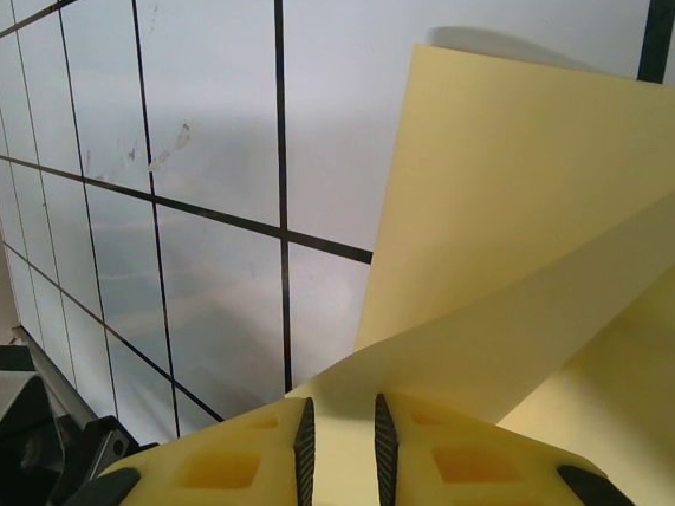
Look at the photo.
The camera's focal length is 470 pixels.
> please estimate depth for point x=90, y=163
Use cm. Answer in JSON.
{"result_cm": 28}
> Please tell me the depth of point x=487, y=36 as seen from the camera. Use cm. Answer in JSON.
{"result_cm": 10}
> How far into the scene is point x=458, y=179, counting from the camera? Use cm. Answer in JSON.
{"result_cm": 10}
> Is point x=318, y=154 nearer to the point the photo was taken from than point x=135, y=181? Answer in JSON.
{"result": true}
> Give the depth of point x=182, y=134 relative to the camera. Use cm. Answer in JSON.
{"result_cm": 19}
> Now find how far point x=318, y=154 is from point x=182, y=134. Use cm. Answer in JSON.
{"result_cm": 8}
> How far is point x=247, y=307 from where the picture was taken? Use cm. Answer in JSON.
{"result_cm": 18}
